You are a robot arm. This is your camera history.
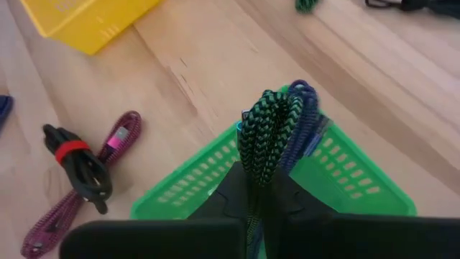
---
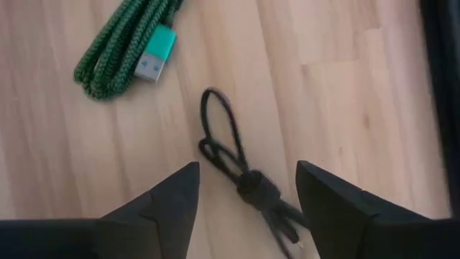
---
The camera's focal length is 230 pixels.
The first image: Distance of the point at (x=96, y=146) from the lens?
About 25.6cm.

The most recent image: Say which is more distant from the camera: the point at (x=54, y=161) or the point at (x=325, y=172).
The point at (x=54, y=161).

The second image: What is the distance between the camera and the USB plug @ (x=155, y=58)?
About 12.0cm.

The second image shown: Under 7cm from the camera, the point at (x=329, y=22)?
No.

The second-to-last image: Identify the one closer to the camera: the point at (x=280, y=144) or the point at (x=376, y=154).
The point at (x=280, y=144).

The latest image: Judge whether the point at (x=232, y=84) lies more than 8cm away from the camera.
Yes.

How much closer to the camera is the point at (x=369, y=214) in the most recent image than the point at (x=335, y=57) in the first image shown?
16.9cm.

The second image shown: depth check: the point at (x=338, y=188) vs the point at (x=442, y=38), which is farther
The point at (x=442, y=38).

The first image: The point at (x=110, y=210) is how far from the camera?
About 23.2cm.

